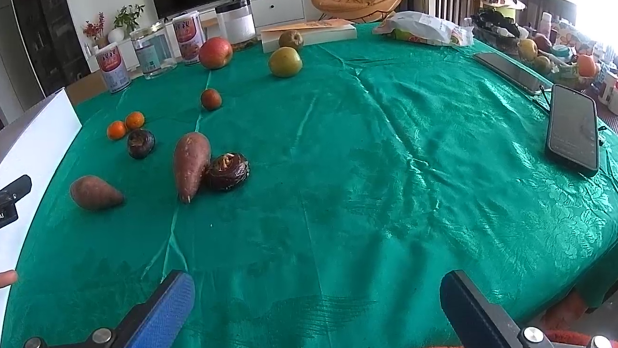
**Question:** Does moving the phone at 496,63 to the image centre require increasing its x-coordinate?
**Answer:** no

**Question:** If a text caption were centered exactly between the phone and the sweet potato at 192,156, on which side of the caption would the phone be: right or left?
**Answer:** right

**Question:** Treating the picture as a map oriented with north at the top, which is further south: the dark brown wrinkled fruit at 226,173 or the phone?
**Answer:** the dark brown wrinkled fruit

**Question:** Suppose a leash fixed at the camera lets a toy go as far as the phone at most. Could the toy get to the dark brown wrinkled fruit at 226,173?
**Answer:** yes

